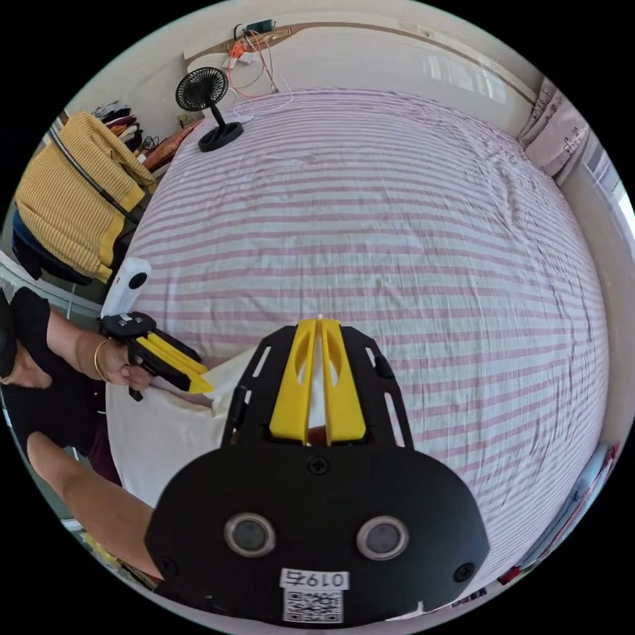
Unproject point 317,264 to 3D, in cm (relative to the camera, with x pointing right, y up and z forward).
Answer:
(-0.4, 10.4, 32.6)

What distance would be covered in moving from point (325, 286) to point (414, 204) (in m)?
0.29

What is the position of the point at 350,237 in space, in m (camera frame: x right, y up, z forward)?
(0.059, 0.162, 0.333)

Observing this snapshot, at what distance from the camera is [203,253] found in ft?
1.17

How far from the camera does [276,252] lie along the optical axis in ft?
1.11

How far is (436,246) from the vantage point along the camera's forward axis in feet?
1.04

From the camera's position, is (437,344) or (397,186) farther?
(397,186)

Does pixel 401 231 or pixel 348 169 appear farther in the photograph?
pixel 348 169

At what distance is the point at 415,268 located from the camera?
31.1 centimetres

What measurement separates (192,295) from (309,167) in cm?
42.3

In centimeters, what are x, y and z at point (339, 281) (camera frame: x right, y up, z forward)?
(3.4, 7.1, 31.7)

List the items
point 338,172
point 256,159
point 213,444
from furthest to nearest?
point 256,159 > point 338,172 > point 213,444

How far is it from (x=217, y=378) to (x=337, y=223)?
1.195 ft

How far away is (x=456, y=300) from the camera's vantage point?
291mm

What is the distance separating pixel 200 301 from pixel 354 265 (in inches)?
12.26

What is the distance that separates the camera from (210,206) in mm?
391

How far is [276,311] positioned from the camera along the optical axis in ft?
1.03

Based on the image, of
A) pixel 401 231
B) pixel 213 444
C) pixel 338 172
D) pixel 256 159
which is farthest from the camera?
pixel 256 159

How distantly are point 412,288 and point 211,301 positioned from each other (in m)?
0.38

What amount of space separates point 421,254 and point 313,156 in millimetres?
402

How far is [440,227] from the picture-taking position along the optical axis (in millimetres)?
324

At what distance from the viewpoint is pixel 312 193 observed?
1.191 ft
